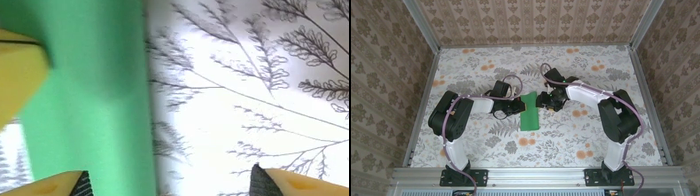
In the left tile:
Still short of the paper @ 79,9 after the jaws advance 2 cm straight ahead? Write 1 for yes and 0 for no. -> 1
For the next grasp on the paper @ 79,9, shift left or shift right? -> left
vertical offset of the paper @ 79,9 from the tool axis in the gripper frame? A rough figure will do. -> up 3 cm
